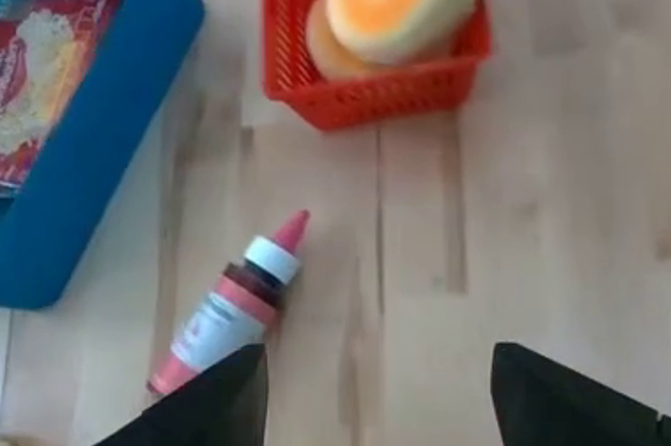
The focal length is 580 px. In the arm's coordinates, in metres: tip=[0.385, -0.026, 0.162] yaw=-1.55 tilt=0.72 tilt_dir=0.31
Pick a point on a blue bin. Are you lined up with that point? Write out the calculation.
Blue bin: at (34, 255)
Where the gripper would land, going straight down: (443, 422)
Error right in the picture ≈ -0.214 m
Error up in the picture ≈ 0.089 m
Picture right, in the arm's axes = (cos(yaw), sin(yaw)) = (cos(-1.55), sin(-1.55)) = (0.021, -1.000)
Picture up, in the arm's axes = (-sin(yaw), cos(yaw)) = (1.000, 0.021)
Move = error right × picture right + error up × picture up = -0.214 × (0.021, -1.000) + 0.089 × (1.000, 0.021) = (0.085, 0.216) m
Goal = tip + move = (0.385, -0.026) + (0.085, 0.216) = (0.470, 0.190) m
Distance to move = √(0.085² + 0.216²) = 0.232 m
Lined up (within 0.02 m)? 0.232 ≥ 0.02, so no
